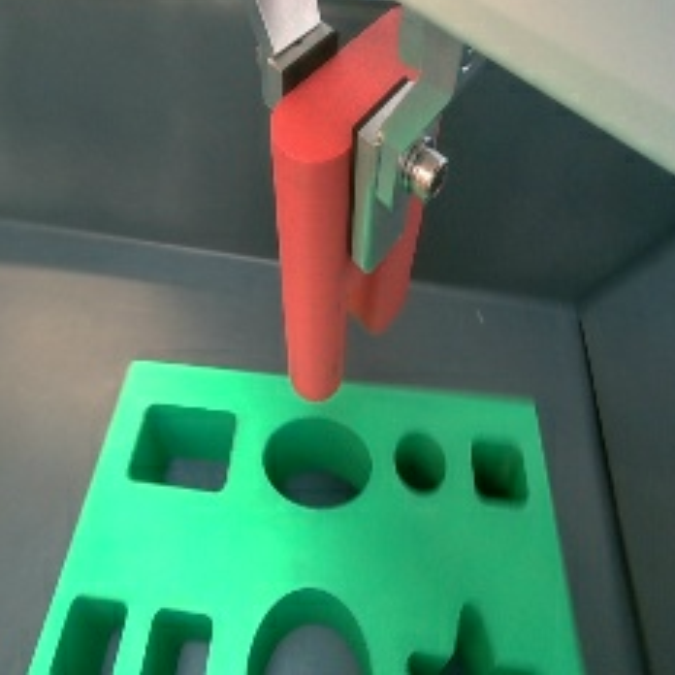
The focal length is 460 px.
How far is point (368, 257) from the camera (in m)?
0.131
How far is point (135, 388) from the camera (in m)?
0.256
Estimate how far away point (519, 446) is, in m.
0.234
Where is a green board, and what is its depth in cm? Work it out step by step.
Position in the image: (208, 516)
Opposite edges: (80, 519), (551, 519)
Size in the image = 551 - 80 = 471 px
Actual size ~ 22.7 cm
Distance = focal length * actual size / size in the image = 460 * 22.7 / 471 = 22.2 cm
